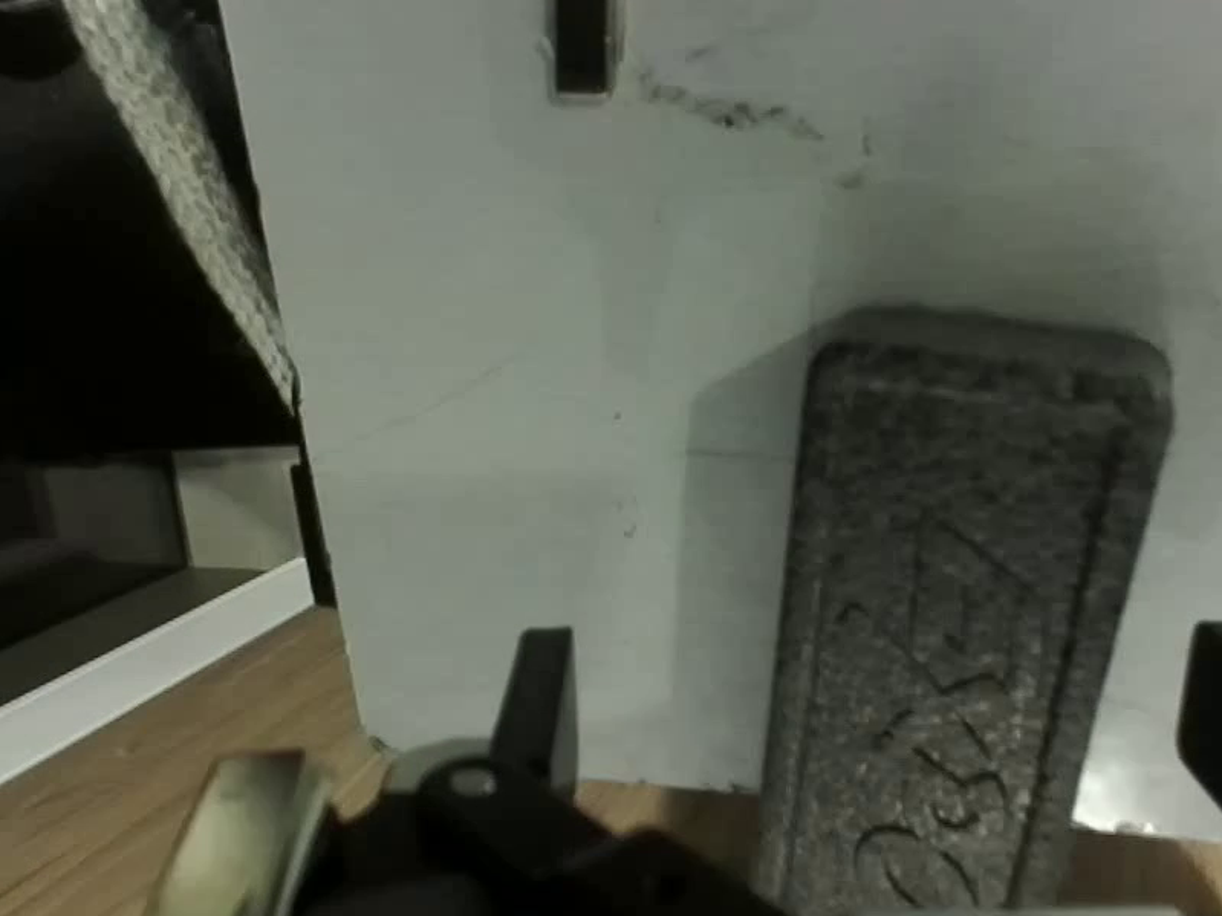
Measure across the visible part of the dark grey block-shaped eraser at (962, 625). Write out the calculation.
Actual size ≈ 5.0 cm
Opposite edges: (780, 605), (1113, 642)
Apparent size = √((1113 − 780)² + (642 − 605)²) = 335 px
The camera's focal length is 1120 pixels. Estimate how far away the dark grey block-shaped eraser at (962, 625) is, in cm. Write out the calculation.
Depth = focal length × actual size / apparent size = 1120 × 5.0 / 335 = 16.7 cm
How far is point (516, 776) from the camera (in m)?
0.11
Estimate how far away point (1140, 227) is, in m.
0.17
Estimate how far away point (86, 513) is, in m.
1.42
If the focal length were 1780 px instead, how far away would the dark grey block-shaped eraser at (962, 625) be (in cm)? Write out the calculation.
Depth = focal length × actual size / apparent size = 1780 × 5.0 / 335 = 26.6 cm
